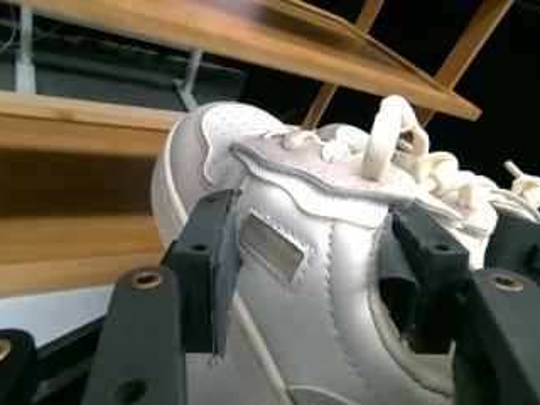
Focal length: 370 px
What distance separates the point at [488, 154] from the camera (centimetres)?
105.5 centimetres.
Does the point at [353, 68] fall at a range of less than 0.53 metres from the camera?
Yes.
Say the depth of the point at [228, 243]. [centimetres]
8.9 centimetres.
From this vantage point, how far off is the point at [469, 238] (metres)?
0.123 metres.
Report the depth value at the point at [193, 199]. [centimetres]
12.1 centimetres.
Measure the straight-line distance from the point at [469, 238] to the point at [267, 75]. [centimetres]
168.3 centimetres.
